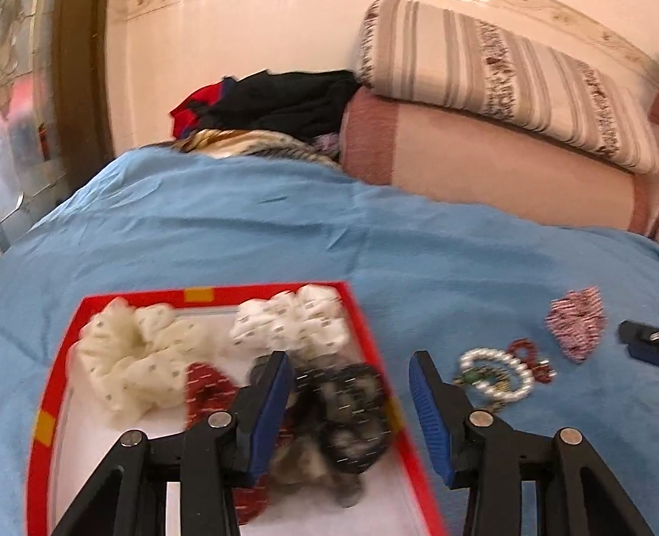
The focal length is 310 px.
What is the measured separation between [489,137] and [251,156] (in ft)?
1.548

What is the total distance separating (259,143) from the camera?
584 millimetres

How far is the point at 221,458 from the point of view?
64mm

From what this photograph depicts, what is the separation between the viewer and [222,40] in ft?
2.325

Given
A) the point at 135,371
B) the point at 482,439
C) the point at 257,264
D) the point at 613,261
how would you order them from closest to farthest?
1. the point at 482,439
2. the point at 135,371
3. the point at 257,264
4. the point at 613,261

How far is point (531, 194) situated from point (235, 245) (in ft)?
1.862

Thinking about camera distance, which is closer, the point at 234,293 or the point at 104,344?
the point at 104,344

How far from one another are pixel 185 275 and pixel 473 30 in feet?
2.320

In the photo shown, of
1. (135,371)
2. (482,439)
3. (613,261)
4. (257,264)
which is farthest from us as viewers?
(613,261)

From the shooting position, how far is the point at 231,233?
1.275ft

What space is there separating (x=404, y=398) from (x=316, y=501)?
10.5cm

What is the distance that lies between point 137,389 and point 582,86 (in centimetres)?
88.7

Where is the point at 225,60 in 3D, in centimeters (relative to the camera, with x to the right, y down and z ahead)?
(-32.0, -61.7, 74.5)

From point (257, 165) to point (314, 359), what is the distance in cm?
43.4

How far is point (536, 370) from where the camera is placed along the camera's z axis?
241 mm

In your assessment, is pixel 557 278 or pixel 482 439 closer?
pixel 482 439

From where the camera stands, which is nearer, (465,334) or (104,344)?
(104,344)

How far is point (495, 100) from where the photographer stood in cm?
44.2

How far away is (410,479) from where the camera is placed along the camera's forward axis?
15.4 centimetres

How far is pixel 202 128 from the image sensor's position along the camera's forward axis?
0.640 meters

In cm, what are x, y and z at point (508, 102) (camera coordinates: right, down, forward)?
(31.6, -30.4, 43.9)

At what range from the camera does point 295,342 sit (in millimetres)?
208

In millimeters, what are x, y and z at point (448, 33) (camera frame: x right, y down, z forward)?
(226, -474, 462)
